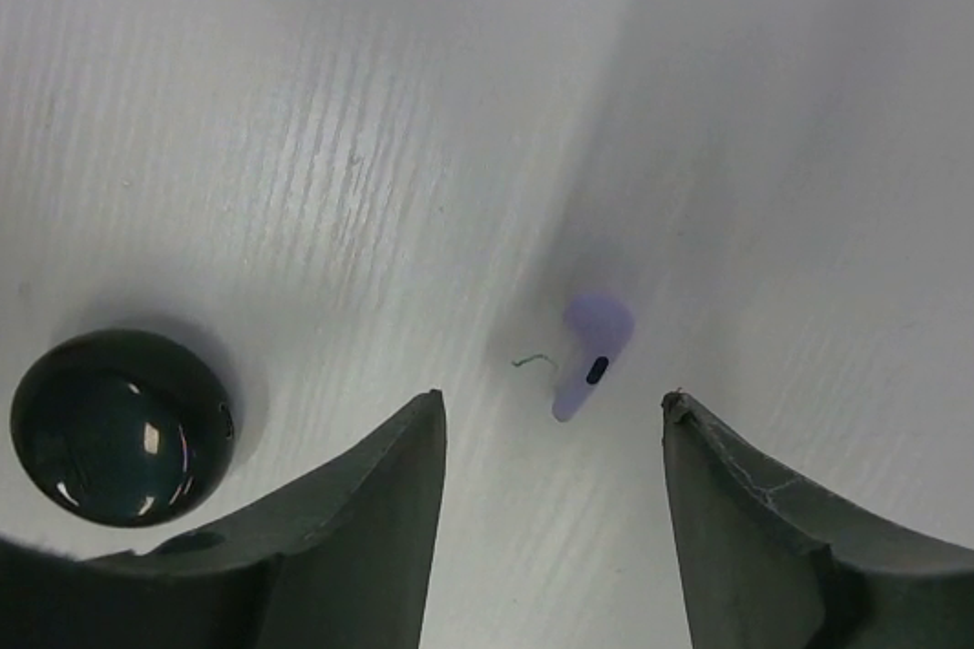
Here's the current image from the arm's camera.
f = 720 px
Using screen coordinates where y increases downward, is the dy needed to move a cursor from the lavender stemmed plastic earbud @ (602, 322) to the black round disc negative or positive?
positive
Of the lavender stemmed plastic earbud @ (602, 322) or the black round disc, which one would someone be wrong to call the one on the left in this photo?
the lavender stemmed plastic earbud
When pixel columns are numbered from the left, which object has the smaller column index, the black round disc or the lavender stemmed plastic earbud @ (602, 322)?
the black round disc
